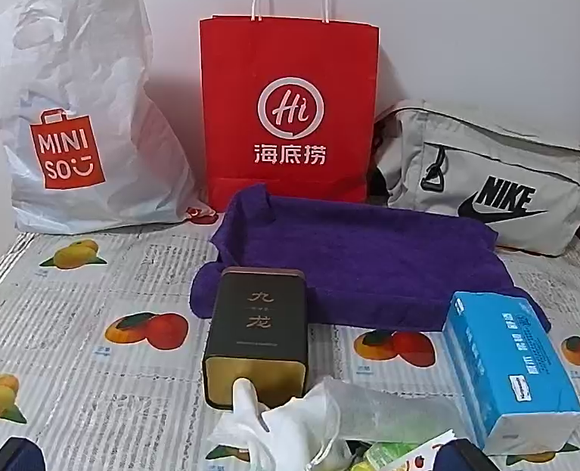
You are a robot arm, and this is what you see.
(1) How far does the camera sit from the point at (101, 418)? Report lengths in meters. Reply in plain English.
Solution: Looks like 0.337m.
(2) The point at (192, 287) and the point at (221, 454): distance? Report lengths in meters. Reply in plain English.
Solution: Roughly 0.183m.
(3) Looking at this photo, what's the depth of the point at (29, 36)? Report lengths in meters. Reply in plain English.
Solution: Close to 0.427m.
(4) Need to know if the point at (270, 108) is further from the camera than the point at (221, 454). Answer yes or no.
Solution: yes
